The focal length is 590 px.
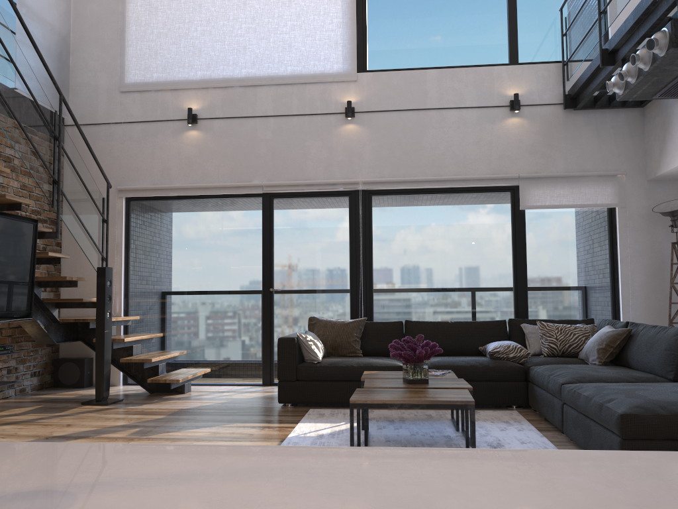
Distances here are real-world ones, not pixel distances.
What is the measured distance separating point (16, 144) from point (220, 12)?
10.1ft

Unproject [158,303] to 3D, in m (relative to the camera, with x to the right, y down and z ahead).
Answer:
(-1.96, 0.43, 6.37)

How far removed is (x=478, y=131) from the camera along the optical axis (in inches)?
239

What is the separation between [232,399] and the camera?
533 cm

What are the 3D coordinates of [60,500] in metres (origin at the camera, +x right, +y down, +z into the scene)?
(-0.23, 0.20, 0.49)

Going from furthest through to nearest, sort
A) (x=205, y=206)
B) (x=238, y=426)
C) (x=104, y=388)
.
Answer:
1. (x=205, y=206)
2. (x=104, y=388)
3. (x=238, y=426)

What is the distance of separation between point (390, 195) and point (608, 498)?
5.81m

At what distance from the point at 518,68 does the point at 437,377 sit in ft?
12.1

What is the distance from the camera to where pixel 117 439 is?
3.80 m

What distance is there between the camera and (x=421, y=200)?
618cm

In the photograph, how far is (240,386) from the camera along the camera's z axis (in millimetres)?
6135

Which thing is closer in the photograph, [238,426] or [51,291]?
[238,426]

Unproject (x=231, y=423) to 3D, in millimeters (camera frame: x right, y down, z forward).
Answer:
(-782, 1159, 4269)

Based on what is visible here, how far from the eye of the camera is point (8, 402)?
5.27 meters

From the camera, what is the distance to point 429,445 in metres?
3.53

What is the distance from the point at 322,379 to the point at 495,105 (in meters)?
3.36

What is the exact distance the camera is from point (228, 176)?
249 inches

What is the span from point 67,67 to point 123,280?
2462mm

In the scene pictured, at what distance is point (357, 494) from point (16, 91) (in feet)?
15.2

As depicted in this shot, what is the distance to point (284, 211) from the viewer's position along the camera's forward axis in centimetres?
632

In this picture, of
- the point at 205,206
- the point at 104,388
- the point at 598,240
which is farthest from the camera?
the point at 205,206

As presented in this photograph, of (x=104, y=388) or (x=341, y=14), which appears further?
(x=341, y=14)
